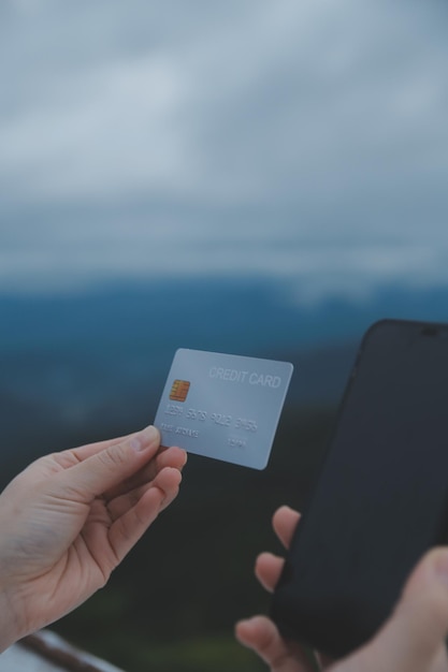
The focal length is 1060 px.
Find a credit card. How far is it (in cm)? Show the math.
Pixel: (224, 406)
Edges: (159, 405), (282, 406)
Size in pixels = √((282 − 159)² + (406 − 405)²) = 123 px
Actual size ≈ 6.8 cm
Depth = focal length × actual size / size in pixels = 1060 × 6.8 / 123 = 58.6 cm
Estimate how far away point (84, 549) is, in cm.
62.8
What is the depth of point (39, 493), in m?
0.606
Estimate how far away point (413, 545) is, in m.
0.460
